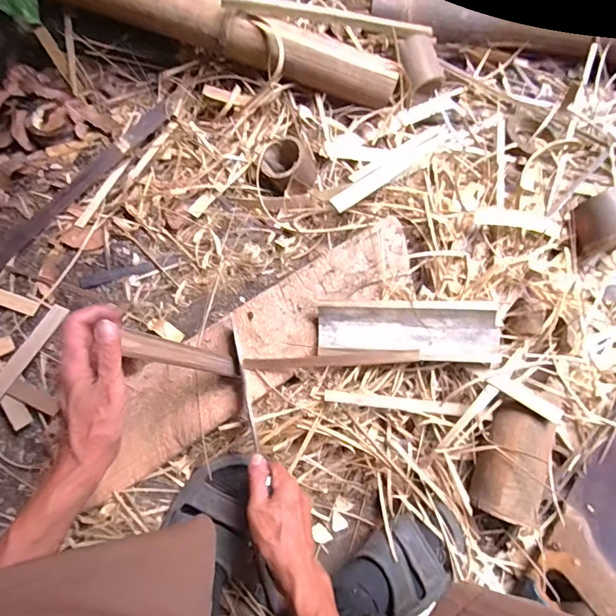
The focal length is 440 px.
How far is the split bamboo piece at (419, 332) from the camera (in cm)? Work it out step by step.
Edge pixels: (318, 332), (500, 332)
Real size: about 23.8 cm
Size in pixels = 500 - 318 = 182 px
Distance = focal length * real size / size in pixels = 440 * 23.8 / 182 = 57.5 cm
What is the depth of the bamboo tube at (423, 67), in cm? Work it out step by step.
Edge pixels: (411, 35), (431, 93)
Real size: about 10.1 cm
Size in pixels = sqrt((431 - 411)^2 + (93 - 35)^2) = 61 px
Distance = focal length * real size / size in pixels = 440 * 10.1 / 61 = 72.9 cm
